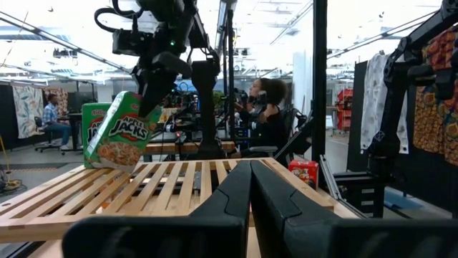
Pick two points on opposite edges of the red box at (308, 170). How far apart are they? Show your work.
Real size: about 7.7 cm
Endpoints: (293, 160), (318, 177)
Size in the image = sqrt((318 - 293)^2 + (177 - 160)^2) = 30 px
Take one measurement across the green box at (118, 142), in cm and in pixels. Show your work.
Real size: about 11.6 cm
Endpoints: (105, 167), (139, 107)
Size in the image = sqrt((139 - 105)^2 + (167 - 107)^2) = 69 px
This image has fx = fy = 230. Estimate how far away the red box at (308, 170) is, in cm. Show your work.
Depth = focal length * real size / size in the image = 230 * 7.7 / 30 = 59.0 cm
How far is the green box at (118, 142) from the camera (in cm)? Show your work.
Depth = focal length * real size / size in the image = 230 * 11.6 / 69 = 38.7 cm
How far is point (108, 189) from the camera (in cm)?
33.4
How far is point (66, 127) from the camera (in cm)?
532.1
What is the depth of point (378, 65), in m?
2.82
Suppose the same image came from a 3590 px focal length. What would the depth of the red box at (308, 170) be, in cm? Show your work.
Depth = focal length * real size / size in the image = 3590 * 7.7 / 30 = 921.4 cm
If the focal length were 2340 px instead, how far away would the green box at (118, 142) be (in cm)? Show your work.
Depth = focal length * real size / size in the image = 2340 * 11.6 / 69 = 393.4 cm
